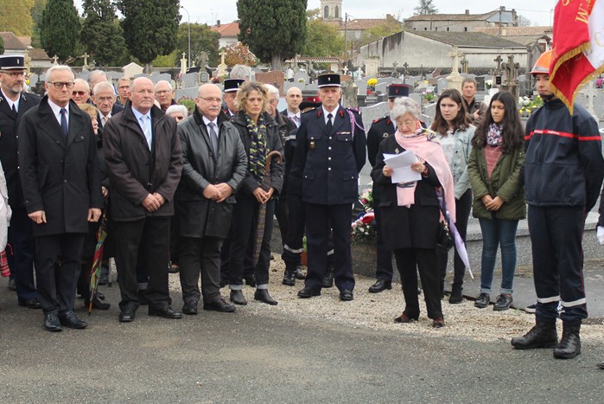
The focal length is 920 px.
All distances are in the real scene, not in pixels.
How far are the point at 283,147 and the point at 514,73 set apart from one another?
69.1 feet

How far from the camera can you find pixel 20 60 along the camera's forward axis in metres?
8.31

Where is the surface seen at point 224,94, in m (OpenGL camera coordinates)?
(-0.85, 1.18, -10.14)

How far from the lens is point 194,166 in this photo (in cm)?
814

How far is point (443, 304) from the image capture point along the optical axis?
864 cm

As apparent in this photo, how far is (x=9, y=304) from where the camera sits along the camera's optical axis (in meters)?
8.27

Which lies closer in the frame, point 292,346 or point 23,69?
point 292,346

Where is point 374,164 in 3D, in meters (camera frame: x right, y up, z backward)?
(0.69, 0.35, -8.80)

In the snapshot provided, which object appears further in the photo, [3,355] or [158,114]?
[158,114]

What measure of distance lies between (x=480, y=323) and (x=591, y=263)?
11.4ft

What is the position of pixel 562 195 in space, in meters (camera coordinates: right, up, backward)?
(1.84, 0.05, -6.51)

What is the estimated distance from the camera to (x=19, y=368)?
6256mm

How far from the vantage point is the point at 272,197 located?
8.98 meters

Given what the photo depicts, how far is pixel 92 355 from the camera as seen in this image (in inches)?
260

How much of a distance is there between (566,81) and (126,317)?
3.97 metres

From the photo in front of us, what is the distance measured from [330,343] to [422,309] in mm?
1610

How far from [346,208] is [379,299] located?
0.92 meters

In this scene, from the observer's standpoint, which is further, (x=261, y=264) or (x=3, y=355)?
(x=261, y=264)

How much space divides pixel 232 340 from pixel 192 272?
1.30 meters

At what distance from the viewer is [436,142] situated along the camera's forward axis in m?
7.72

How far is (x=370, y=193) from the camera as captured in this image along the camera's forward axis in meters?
10.2
